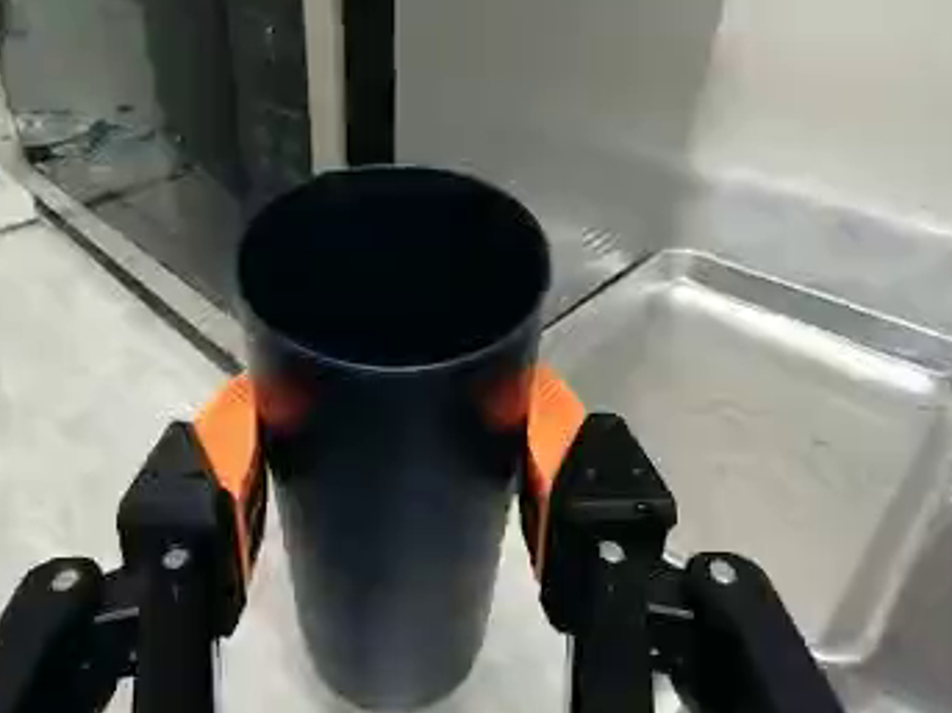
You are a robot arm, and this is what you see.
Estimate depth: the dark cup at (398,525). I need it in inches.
The dark cup at (398,525) sits about 6.1 in away.
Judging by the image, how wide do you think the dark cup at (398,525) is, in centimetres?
Close to 6.0 cm.
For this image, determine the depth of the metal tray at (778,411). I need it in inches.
Its depth is about 17.5 in.
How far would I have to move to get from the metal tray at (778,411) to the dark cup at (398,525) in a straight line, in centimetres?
That's roughly 39.3 cm.
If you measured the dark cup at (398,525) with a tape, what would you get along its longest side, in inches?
Looks like 6.8 in.
